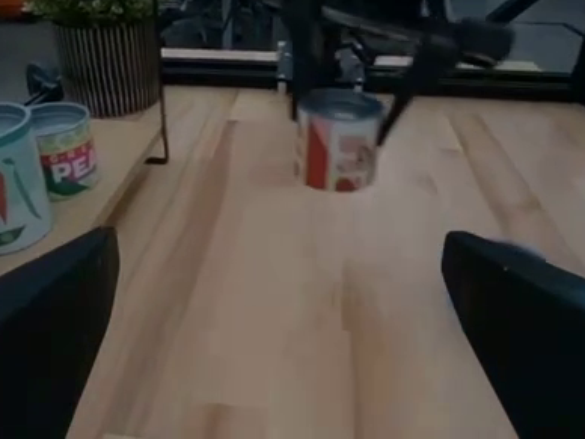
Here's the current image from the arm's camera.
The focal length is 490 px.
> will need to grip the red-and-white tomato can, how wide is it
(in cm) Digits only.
5.7
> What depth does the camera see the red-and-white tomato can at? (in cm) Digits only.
36.1
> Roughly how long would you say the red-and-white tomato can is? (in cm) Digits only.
8.0
